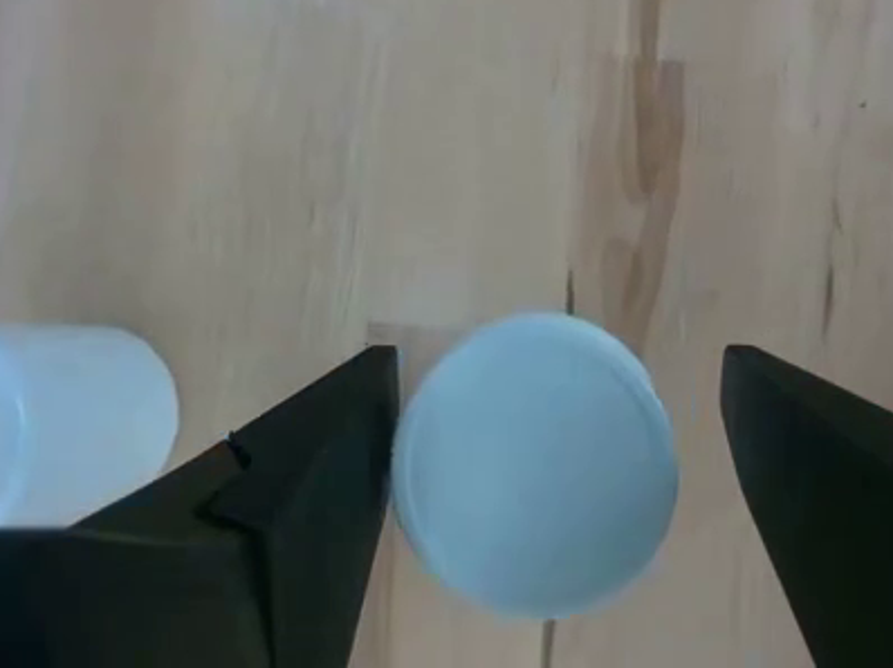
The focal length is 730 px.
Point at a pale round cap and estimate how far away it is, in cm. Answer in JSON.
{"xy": [535, 458], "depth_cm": 8.9}
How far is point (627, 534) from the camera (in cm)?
8.8
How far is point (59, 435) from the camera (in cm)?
12.3
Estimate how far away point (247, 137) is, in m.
0.17
